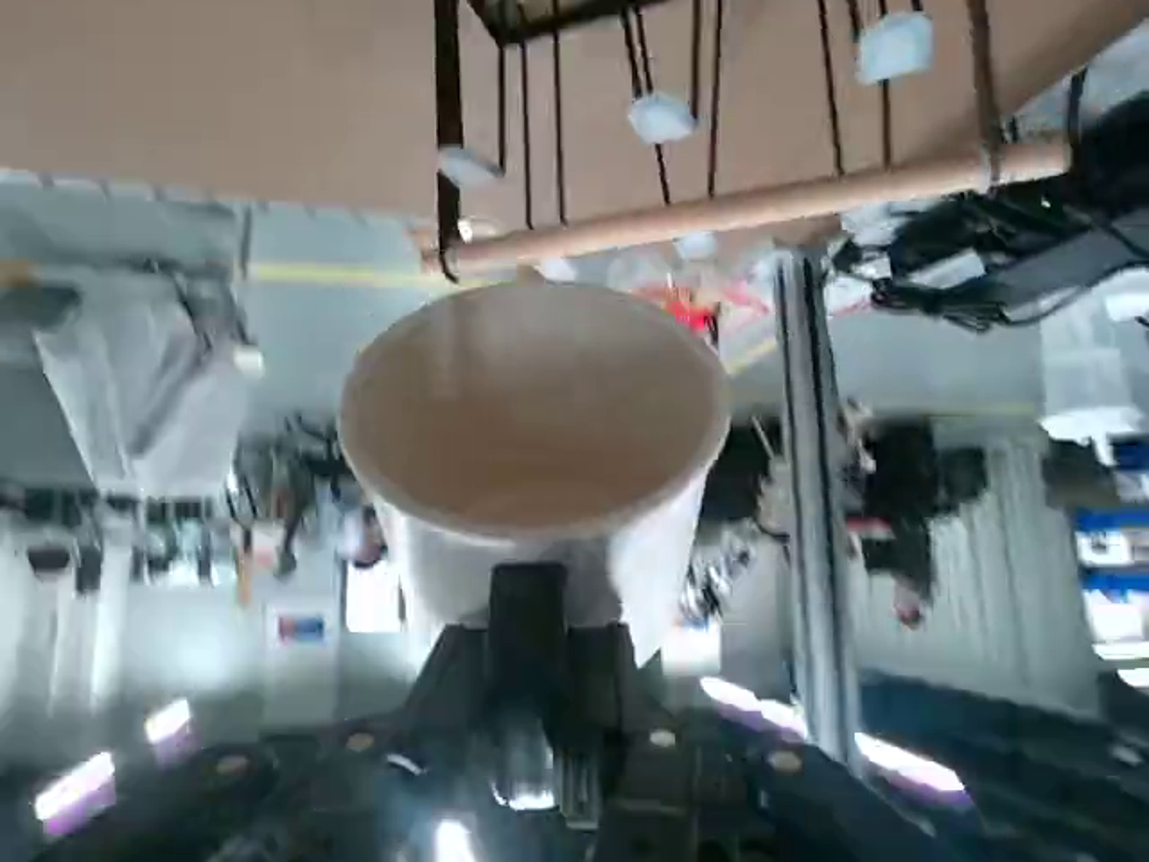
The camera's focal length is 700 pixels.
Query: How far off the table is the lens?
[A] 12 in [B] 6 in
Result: A
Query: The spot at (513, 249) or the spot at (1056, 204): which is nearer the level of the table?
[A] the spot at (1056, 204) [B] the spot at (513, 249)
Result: A
